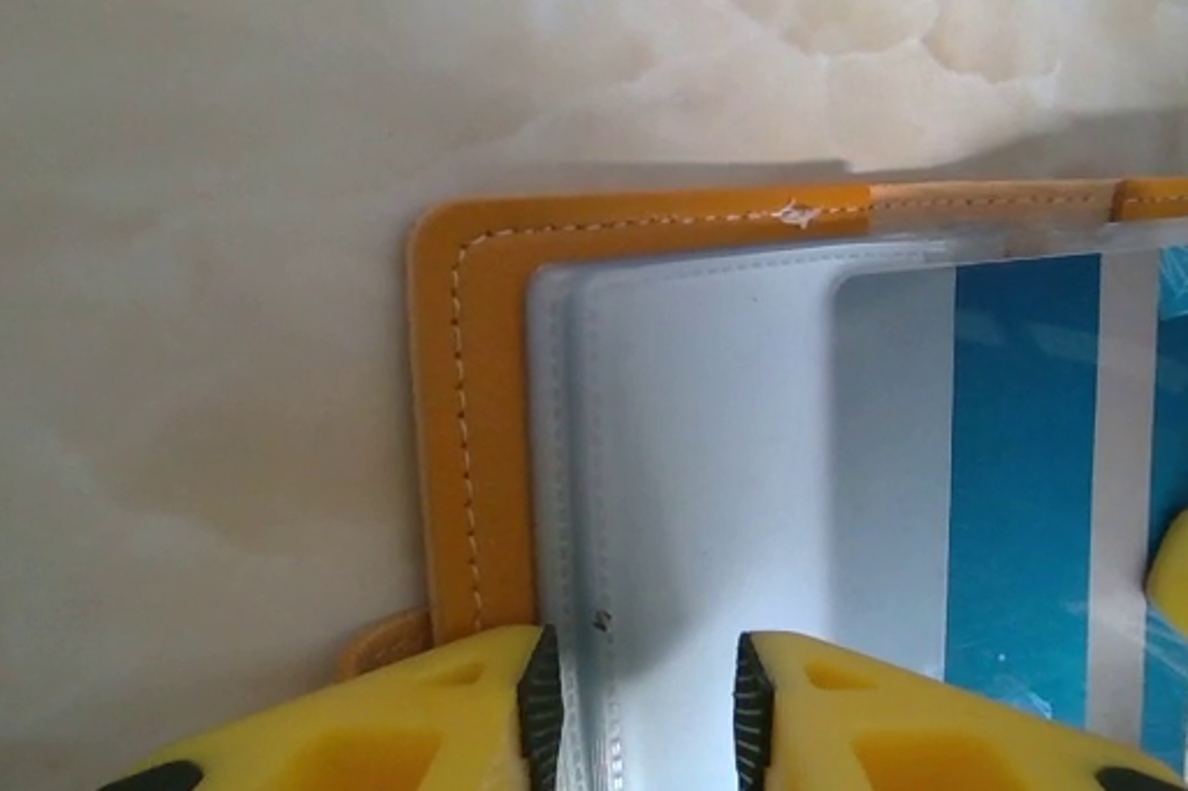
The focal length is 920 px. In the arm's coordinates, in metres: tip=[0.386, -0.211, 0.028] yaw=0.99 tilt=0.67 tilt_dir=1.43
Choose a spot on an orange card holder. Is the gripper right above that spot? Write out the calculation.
Orange card holder: at (469, 448)
Spot straight below the gripper: (621, 653)
Error right in the image ≈ -0.015 m
Error up in the image ≈ 0.025 m
Image right, in the arm's axes = (cos(yaw), sin(yaw)) = (cos(0.99), sin(0.99)) = (0.549, 0.836)
Image up, in the arm's axes = (-sin(yaw), cos(yaw)) = (-0.836, 0.549)
Move = error right × image right + error up × image up = -0.015 × (0.549, 0.836) + 0.025 × (-0.836, 0.549) = (-0.029, 0.001) m
New position = tip + move = (0.386, -0.211) + (-0.029, 0.001) = (0.357, -0.210) m
Length of the move = √((-0.029)² + 0.001²) = 0.029 m
Lined up (within 0.02 m)? 0.029 ≥ 0.02, so no
